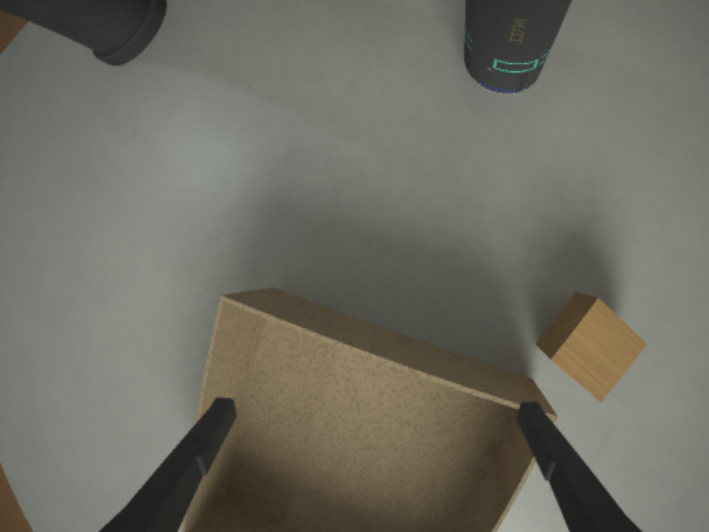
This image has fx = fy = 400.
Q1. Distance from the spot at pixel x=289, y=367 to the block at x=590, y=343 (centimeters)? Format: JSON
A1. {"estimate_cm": 19.5}

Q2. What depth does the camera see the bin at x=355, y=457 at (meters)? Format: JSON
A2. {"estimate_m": 0.260}

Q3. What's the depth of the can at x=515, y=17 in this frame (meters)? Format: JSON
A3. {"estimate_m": 0.146}

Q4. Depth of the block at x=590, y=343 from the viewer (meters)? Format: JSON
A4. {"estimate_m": 0.187}

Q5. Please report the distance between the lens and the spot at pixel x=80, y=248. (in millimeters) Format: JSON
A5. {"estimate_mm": 325}

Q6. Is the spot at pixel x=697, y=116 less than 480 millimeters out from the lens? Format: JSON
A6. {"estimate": true}

